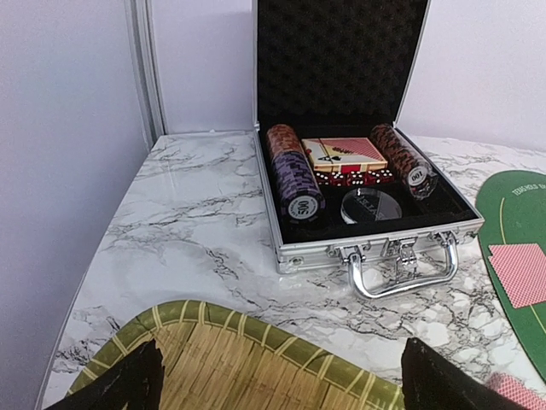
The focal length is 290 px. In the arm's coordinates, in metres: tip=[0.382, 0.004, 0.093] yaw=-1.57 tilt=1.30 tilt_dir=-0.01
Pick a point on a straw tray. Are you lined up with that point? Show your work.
Straw tray: at (257, 354)
Where the gripper would land if lowered straight down: (277, 400)
Gap right in the image ≈ -0.012 m
Gap up in the image ≈ 0.027 m
Image right, in the arm's axes = (cos(yaw), sin(yaw)) = (cos(-1.57), sin(-1.57)) = (0.001, -1.000)
Image up, in the arm's axes = (-sin(yaw), cos(yaw)) = (1.000, 0.001)
Move = gap right × image right + gap up × image up = -0.012 × (0.001, -1.000) + 0.027 × (1.000, 0.001) = (0.027, 0.012) m
New position = tip + move = (0.382, 0.004) + (0.027, 0.012) = (0.409, 0.016) m
Distance to move = √(0.027² + 0.012²) = 0.030 m
Lined up (within 0.02 m)? 0.030 ≥ 0.02, so no
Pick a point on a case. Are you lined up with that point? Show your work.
Case: at (367, 243)
Where the gripper would land if lowered straight down: (277, 400)
Gap right in the image ≈ 0.068 m
Gap up in the image ≈ 0.110 m
Image right, in the arm's axes = (cos(yaw), sin(yaw)) = (cos(-1.57), sin(-1.57)) = (0.001, -1.000)
Image up, in the arm's axes = (-sin(yaw), cos(yaw)) = (1.000, 0.001)
Move = gap right × image right + gap up × image up = 0.068 × (0.001, -1.000) + 0.110 × (1.000, 0.001) = (0.110, -0.068) m
New position = tip + move = (0.382, 0.004) + (0.110, -0.068) = (0.492, -0.064) m
Distance to move = √(0.110² + (-0.068)²) = 0.129 m
Lined up (within 0.02 m)? 0.129 ≥ 0.02, so no
